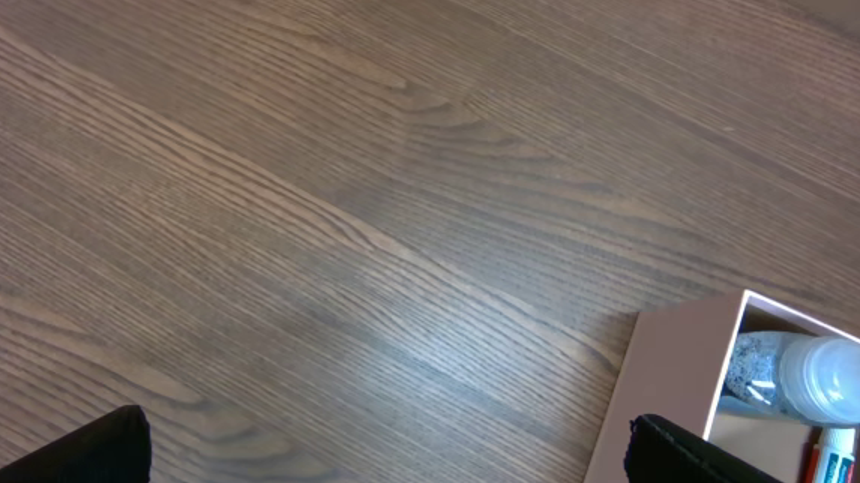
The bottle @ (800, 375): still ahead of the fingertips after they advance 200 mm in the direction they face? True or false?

false

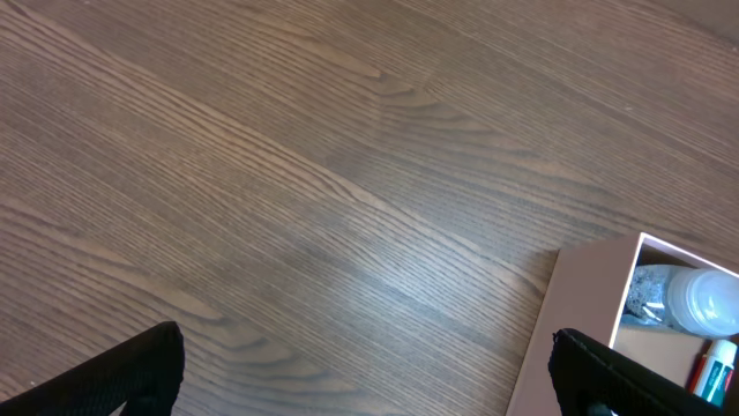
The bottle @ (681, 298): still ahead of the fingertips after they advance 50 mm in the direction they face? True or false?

true

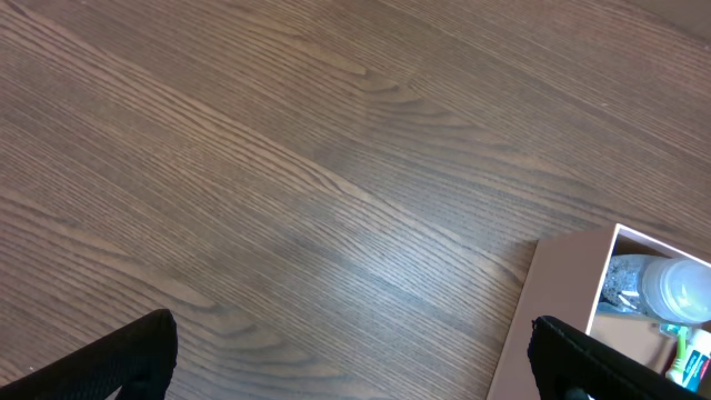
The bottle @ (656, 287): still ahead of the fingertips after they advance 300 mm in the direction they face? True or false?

false

